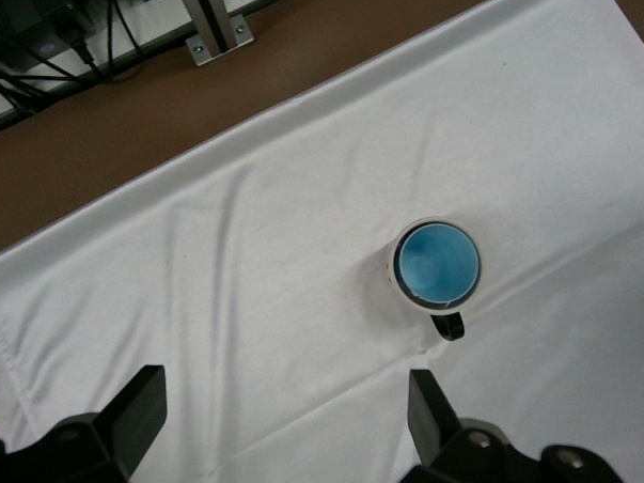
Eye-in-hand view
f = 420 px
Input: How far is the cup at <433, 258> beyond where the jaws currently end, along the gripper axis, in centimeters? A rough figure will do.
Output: 30 cm from the fingertips.
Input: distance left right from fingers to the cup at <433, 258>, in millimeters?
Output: Maybe 142 mm right.
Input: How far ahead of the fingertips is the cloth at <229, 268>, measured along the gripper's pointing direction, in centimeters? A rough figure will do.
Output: 33 cm or so.
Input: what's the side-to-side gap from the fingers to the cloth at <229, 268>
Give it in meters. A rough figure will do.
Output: Looks like 0.09 m left.
